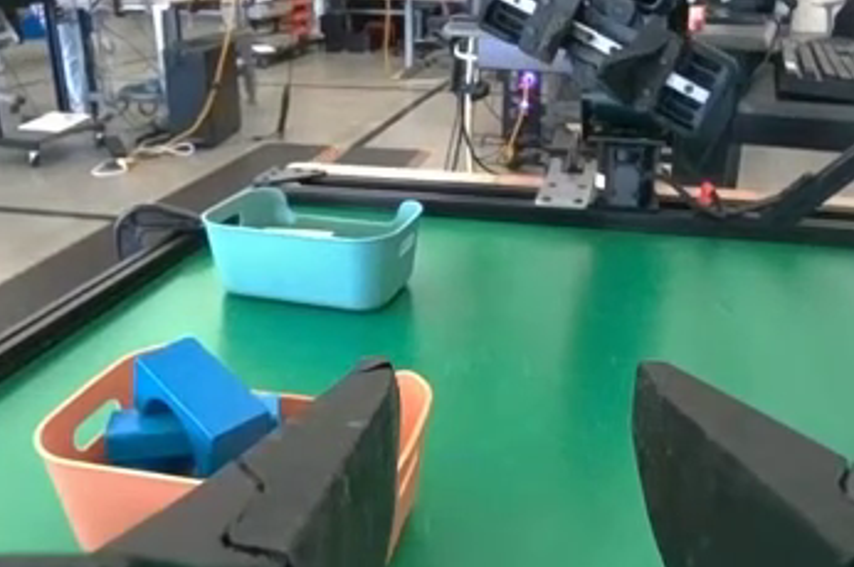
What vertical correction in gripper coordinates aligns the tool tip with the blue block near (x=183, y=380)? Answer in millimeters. 116 down
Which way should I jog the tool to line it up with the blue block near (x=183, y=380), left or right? left
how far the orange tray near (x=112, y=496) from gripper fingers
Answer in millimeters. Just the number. 261
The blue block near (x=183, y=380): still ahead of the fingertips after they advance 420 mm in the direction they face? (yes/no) No
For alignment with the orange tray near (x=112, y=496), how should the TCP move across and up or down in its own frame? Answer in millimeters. 143 to the left / 142 down
